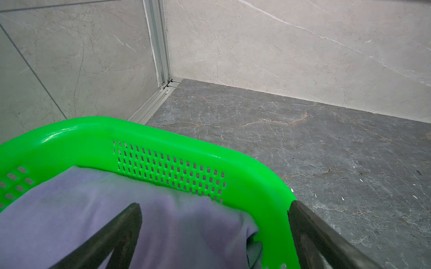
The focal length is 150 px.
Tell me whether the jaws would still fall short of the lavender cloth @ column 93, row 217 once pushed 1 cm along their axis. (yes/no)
yes
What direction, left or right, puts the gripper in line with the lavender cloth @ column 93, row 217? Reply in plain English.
The lavender cloth @ column 93, row 217 is positioned to the gripper's left.
